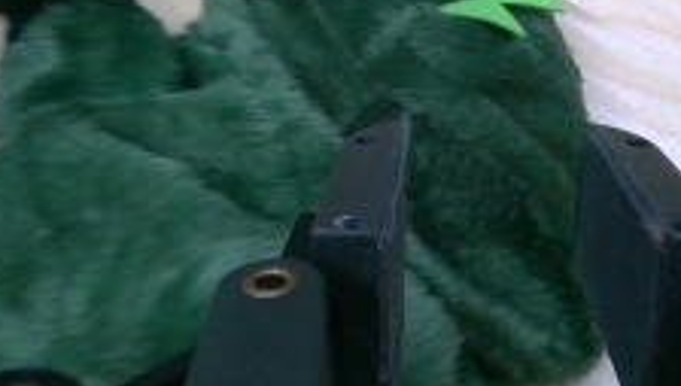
* **point (89, 278) → point (123, 235) length (cm):** 1.1
* **point (457, 202) distance from viewpoint (cm):** 14.8
* **point (123, 235) depth (cm):** 13.8
* **point (421, 214) z distance from camera (cm):** 14.8
* **direct distance point (92, 138)–point (402, 50) (cm):** 7.2
* **point (92, 138) observed depth (cm):** 15.4
* **point (89, 278) depth estimate (cm):** 14.0
* **range point (421, 214) to point (457, 202) (cm):** 0.9
